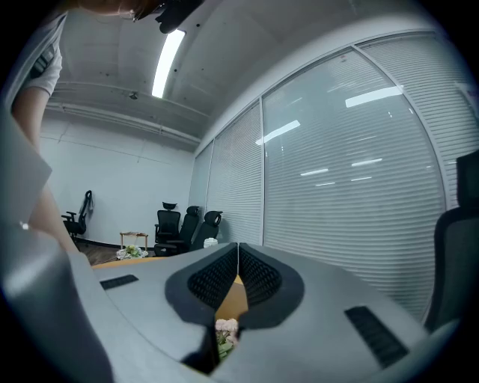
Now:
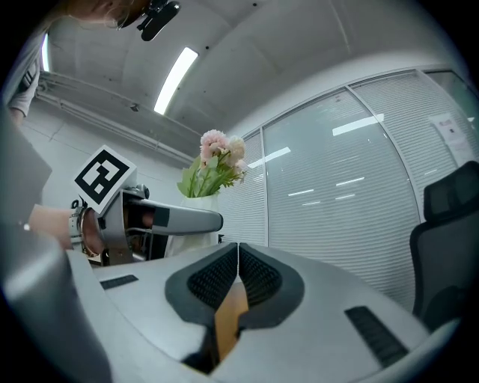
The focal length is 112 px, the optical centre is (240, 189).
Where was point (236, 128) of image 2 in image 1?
[236, 101]
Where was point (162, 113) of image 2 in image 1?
[161, 97]
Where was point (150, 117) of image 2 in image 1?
[151, 103]
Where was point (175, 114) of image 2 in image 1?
[176, 96]
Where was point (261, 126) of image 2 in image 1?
[260, 96]
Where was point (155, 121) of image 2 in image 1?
[156, 106]
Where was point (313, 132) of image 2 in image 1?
[315, 95]
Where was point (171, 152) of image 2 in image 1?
[175, 135]
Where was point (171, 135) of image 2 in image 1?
[174, 117]
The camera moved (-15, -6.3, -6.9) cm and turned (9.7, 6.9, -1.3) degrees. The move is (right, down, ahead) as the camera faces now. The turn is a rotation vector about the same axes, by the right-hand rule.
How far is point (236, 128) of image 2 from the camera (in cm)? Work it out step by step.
In image 1: (236, 101)
Lens distortion: too large to triangulate
Estimated depth ≈ 172.1 cm
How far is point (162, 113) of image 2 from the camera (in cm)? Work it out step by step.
In image 1: (161, 97)
Lens distortion: too large to triangulate
Estimated depth ≈ 145.5 cm
